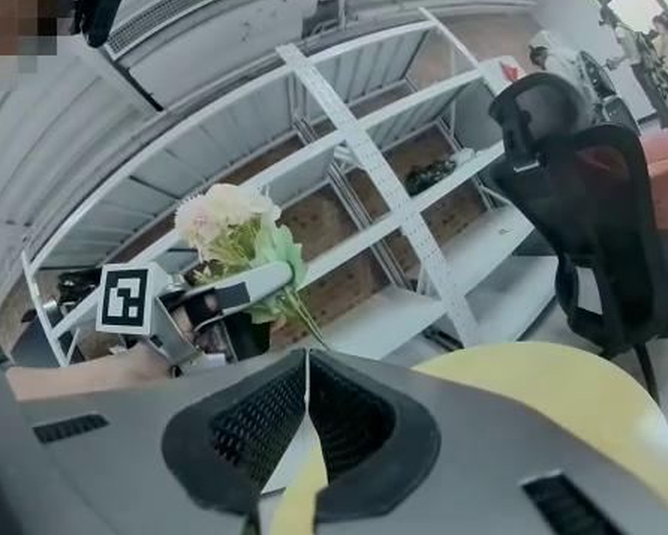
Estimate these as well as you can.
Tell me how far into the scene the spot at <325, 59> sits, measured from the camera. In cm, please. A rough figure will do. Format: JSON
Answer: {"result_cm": 81}
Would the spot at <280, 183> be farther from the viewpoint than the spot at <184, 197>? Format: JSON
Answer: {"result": false}
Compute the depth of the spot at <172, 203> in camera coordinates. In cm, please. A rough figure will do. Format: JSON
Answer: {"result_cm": 127}
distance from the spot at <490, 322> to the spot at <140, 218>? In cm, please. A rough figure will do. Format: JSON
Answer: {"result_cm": 222}
